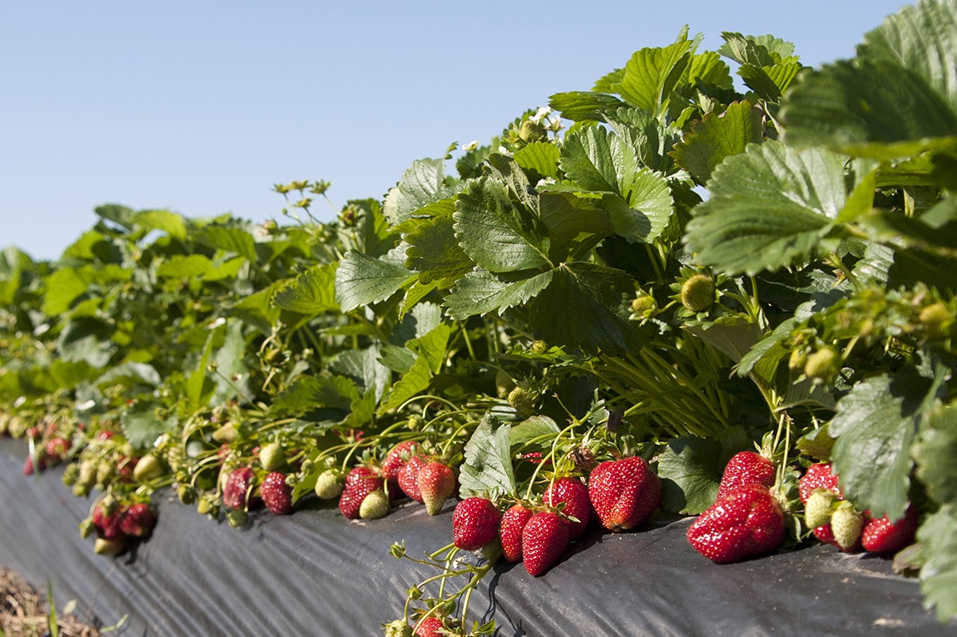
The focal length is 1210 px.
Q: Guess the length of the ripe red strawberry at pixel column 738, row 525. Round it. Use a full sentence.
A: The longest visible dimension of the ripe red strawberry at pixel column 738, row 525 is 0.04 m.
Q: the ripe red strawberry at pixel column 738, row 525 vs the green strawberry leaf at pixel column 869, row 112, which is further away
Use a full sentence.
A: Of the ripe red strawberry at pixel column 738, row 525 and the green strawberry leaf at pixel column 869, row 112, the one with the larger depth is the ripe red strawberry.
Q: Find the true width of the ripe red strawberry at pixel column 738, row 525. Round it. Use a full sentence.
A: The real-world width of the ripe red strawberry at pixel column 738, row 525 is close to 0.03 m.
